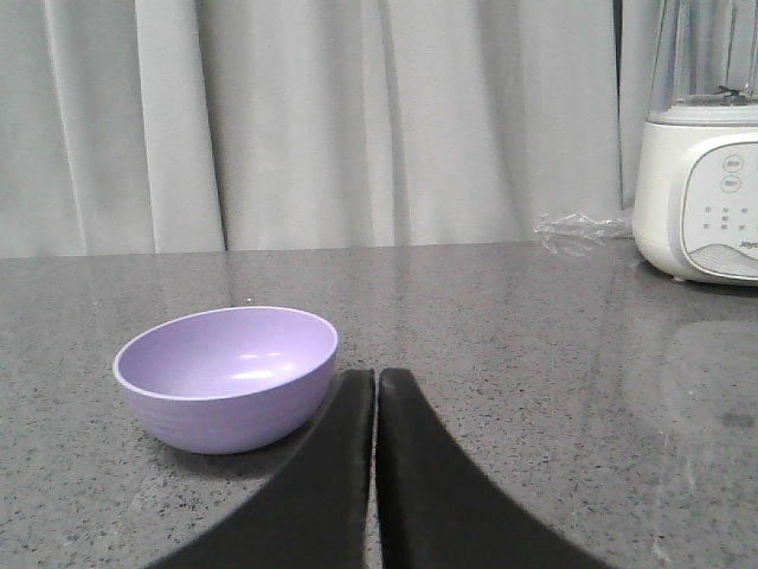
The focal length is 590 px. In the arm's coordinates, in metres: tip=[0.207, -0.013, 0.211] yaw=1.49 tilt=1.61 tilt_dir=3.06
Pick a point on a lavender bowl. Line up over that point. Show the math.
Lavender bowl: pixel (217, 382)
Where the gripper would land: below the image
Error right in the image ≈ -0.105 m
Error up in the image ≈ 0.248 m
Image right, in the arm's axes = (cos(yaw), sin(yaw)) = (cos(1.49), sin(1.49)) = (0.081, 0.997)
Image up, in the arm's axes = (-sin(yaw), cos(yaw)) = (-0.997, 0.081)
Move = error right * image right + error up * image up = -0.105 * (0.081, 0.997) + 0.248 * (-0.997, 0.081) = (-0.256, -0.085) m
Target = tip + move = (0.207, -0.013) + (-0.256, -0.085) = (-0.049, -0.098) m
Length of the move = sqrt((-0.256)^2 + (-0.085)^2) = 0.270 m
Lined up before moving (within 0.02 m)? 0.270 >= 0.02, so no
